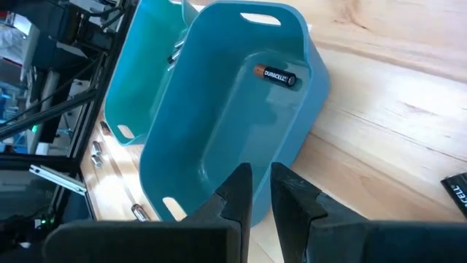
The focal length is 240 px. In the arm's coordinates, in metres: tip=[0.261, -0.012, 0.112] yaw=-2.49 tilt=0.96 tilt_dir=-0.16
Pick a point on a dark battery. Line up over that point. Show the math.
Dark battery: pixel (454, 183)
Spot straight below the gripper: (351, 185)
Error right in the picture ~ 0.062 m
Error up in the picture ~ -0.001 m
Picture right, in the arm's axes = (cos(yaw), sin(yaw)) = (cos(-2.49), sin(-2.49)) = (-0.795, -0.606)
Picture up, in the arm's axes = (-sin(yaw), cos(yaw)) = (0.606, -0.795)
Move = error right * picture right + error up * picture up = 0.062 * (-0.795, -0.606) + (-0.001) * (0.606, -0.795) = (-0.050, -0.037) m
Goal = tip + move = (0.261, -0.012) + (-0.050, -0.037) = (0.211, -0.049) m
Length of the move = sqrt((-0.050)**2 + (-0.037)**2) = 0.062 m
Lined up already (within 0.02 m)? 0.062 >= 0.02, so no
